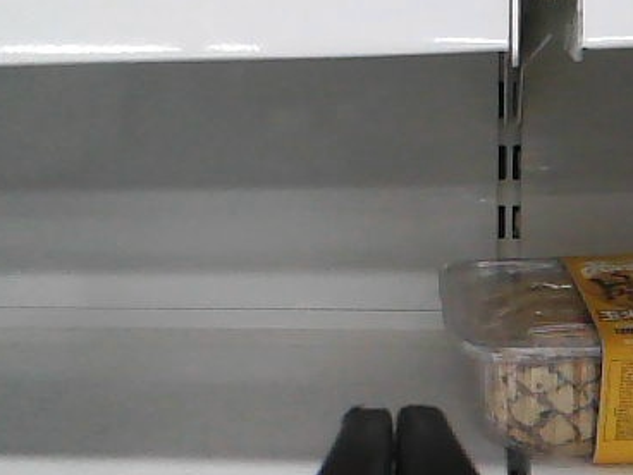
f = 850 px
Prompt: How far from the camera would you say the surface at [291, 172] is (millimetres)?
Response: 703 millimetres

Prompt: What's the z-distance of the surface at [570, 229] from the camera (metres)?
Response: 0.668 metres

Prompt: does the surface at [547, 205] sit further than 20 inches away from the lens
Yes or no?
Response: yes

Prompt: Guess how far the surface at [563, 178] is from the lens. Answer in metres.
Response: 0.656 metres

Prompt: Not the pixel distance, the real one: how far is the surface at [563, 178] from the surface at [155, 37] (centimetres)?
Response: 42.4 centimetres

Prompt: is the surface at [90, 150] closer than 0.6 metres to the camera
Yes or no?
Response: no

